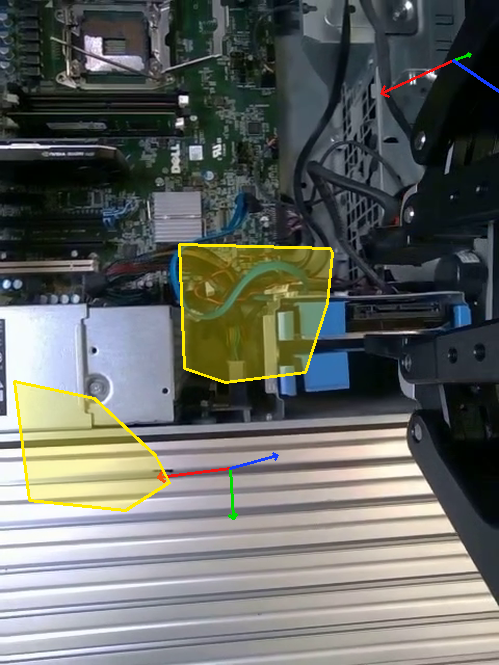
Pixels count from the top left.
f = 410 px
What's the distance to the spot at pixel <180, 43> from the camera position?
37 cm or so.
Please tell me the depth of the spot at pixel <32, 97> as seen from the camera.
Somewhere near 35 cm.
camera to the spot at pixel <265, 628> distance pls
Approximately 39 cm.
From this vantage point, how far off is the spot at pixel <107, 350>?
The camera is 22 cm from the spot at pixel <107, 350>.
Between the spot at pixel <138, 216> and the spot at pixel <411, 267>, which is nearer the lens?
The spot at pixel <411, 267> is nearer.
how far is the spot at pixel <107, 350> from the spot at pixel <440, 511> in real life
Around 36 cm, point to point.
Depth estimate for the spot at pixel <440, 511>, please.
40 cm, roughly.
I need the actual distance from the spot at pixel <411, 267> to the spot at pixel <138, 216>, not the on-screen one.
Close to 23 cm.
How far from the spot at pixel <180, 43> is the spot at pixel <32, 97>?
approx 14 cm
